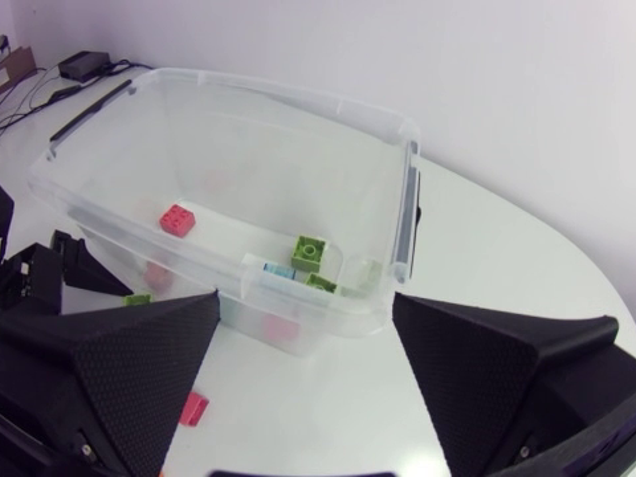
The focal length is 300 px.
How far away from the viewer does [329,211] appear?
321 millimetres

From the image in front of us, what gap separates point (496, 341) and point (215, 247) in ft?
1.078

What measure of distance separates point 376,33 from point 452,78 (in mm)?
138

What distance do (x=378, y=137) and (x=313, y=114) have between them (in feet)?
0.199

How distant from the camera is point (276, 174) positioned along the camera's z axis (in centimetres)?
30.7

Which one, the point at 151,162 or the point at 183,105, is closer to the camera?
the point at 183,105

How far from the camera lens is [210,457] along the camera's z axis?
0.669 feet

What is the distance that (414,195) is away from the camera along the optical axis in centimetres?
19.1

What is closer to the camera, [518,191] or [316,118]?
[316,118]

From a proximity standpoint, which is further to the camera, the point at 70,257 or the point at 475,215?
the point at 475,215

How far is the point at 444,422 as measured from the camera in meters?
0.070

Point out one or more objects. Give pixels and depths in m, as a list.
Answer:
- pinkish-red brick [175, 217]: 0.331 m

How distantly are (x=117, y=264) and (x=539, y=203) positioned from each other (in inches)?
26.47

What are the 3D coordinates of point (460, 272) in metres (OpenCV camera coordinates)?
(0.184, 0.045, 0.359)

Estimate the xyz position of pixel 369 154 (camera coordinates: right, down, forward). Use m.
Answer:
(0.046, -0.075, 0.260)

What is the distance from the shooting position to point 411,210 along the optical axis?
0.595ft

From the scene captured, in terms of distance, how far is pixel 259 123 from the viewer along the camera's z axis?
271 mm

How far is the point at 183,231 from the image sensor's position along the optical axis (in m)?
0.336
